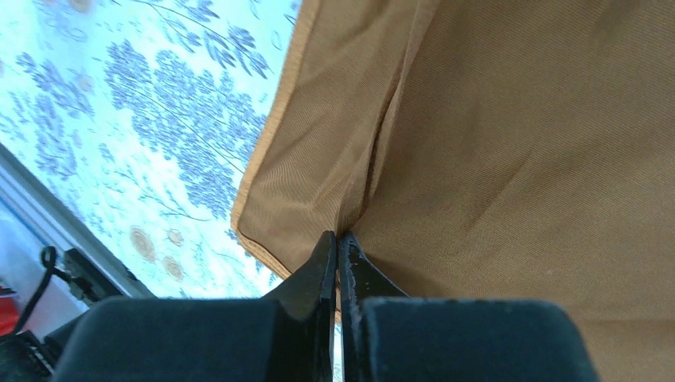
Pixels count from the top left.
Does the point at (84, 268) fall at a range of less than 0.2 m from the camera? Answer in JSON. Answer: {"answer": false}
Find the depth of the point at (607, 185). Report lengths in m. Answer in JSON. Answer: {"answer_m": 0.13}
Who's closer to the camera, the point at (280, 59) or the point at (532, 231)? Answer in JSON. Answer: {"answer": "point at (532, 231)"}
Estimate how far from the lens the point at (329, 90) is. Report lengths in m. Answer in JSON. Answer: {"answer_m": 0.17}
What's the range from the camera to the point at (635, 350), in m? Answer in JSON. Answer: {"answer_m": 0.15}
